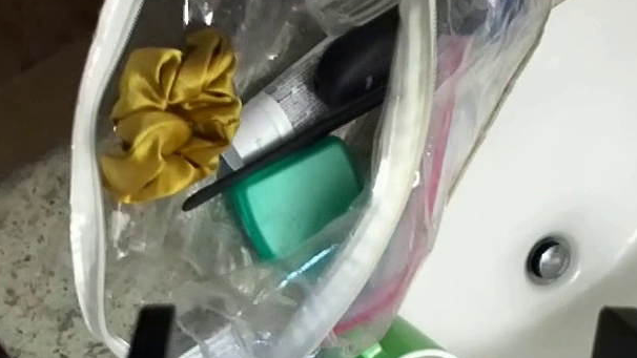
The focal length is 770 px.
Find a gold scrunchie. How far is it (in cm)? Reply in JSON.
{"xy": [177, 107], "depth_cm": 39.0}
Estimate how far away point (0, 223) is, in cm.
46.4
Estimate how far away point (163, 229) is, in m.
0.45
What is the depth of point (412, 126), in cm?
30.7
